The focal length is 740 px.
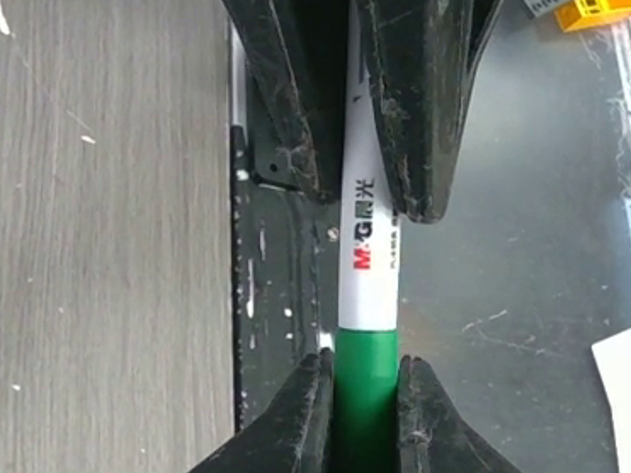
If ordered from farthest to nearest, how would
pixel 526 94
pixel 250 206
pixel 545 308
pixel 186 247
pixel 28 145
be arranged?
pixel 526 94 > pixel 545 308 > pixel 250 206 > pixel 186 247 > pixel 28 145

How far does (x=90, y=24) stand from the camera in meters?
0.503

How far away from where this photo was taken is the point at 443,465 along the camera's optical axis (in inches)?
3.35

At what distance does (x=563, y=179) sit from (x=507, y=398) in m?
0.254

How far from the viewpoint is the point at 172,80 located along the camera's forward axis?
1.716 feet

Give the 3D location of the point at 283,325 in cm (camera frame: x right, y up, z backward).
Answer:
(-2.1, -6.1, -50.3)

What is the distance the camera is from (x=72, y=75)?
48.3cm

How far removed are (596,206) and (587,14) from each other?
0.223 meters

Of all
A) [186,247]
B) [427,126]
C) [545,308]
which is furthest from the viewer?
[545,308]

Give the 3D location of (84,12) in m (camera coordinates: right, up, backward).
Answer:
(-0.150, 0.146, -0.503)

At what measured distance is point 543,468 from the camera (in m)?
0.591

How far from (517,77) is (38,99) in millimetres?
471

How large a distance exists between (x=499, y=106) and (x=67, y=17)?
15.78 inches

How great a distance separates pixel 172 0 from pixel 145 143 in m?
0.119

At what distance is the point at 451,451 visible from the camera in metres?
0.089

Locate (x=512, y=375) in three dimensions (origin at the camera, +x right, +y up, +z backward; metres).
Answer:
(0.167, -0.117, -0.606)

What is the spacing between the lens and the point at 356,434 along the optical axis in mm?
119

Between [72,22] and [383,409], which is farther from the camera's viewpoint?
[72,22]

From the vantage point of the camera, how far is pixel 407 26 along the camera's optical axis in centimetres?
9.9

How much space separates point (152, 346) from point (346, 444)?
0.350 meters

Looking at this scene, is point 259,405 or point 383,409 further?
point 259,405

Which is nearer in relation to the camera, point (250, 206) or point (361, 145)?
point (361, 145)

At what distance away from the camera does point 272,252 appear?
518 millimetres
